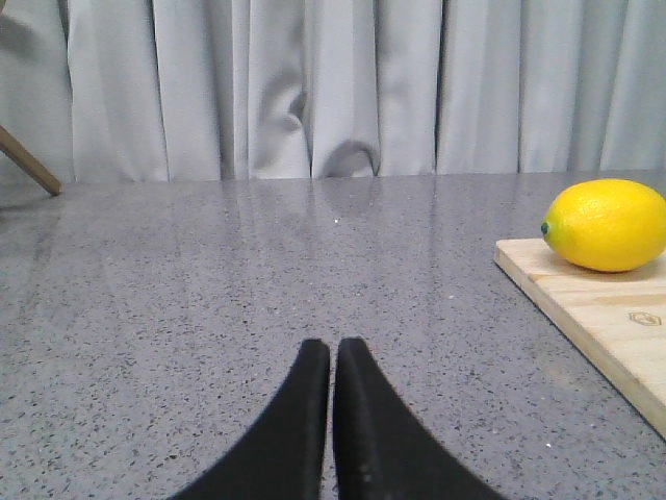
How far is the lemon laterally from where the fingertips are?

178 mm right.

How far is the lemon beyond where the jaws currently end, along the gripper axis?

212 mm.

